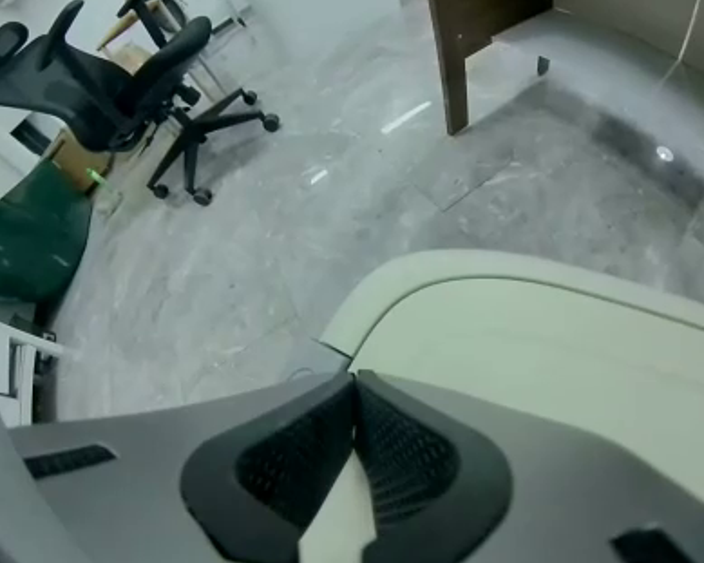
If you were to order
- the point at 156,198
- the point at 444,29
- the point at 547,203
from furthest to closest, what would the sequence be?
the point at 156,198
the point at 547,203
the point at 444,29

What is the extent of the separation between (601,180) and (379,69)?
883mm

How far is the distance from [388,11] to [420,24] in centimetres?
34.4

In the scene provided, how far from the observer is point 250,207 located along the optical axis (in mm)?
824

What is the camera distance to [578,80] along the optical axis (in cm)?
53.7

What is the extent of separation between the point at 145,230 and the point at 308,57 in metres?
1.206

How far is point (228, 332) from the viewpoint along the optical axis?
681mm

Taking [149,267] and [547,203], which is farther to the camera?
[149,267]

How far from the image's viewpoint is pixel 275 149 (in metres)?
0.893

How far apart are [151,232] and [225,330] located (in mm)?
713

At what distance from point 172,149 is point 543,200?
1.331 m

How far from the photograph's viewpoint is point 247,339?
2.147 feet

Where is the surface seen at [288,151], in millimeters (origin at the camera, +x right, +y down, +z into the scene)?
(-224, -445, 861)

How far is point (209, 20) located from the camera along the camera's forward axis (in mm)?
692

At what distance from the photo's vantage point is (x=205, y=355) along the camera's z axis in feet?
2.247

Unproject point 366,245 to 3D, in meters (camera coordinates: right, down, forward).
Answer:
(0.033, -0.083, 0.619)

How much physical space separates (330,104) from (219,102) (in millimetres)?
558

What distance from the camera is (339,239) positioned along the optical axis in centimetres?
65.2

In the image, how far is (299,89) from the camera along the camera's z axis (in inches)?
40.21

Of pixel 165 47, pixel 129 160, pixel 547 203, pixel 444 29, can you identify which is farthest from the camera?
pixel 129 160

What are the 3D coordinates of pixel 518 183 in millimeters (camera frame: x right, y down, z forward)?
(376, -210, 524)

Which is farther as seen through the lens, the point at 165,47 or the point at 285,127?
the point at 285,127

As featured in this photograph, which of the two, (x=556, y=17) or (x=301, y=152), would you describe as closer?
(x=556, y=17)
